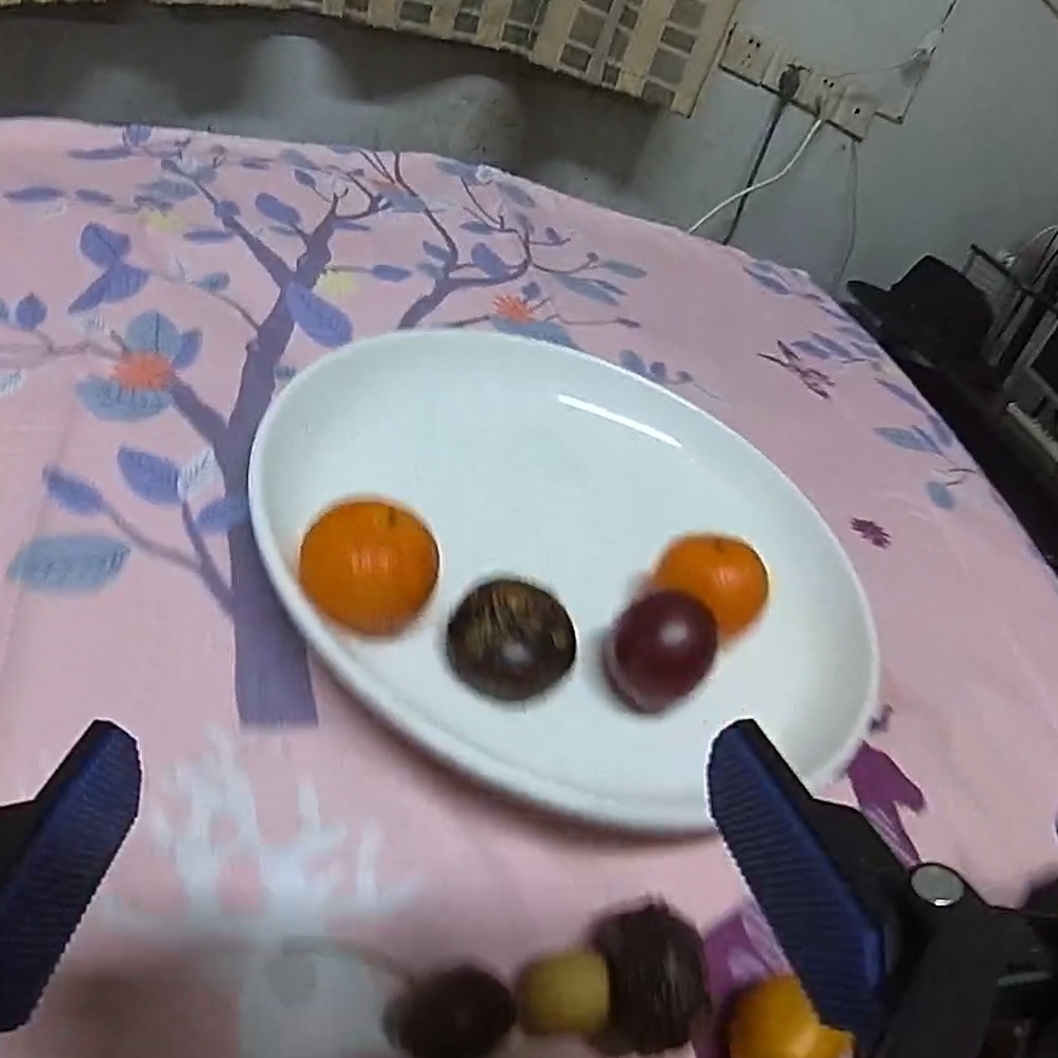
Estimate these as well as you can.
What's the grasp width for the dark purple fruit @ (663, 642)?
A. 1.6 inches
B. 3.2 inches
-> A.
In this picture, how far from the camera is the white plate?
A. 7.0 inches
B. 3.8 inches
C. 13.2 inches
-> C.
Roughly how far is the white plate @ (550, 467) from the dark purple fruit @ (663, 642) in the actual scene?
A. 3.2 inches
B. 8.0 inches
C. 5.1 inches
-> C.
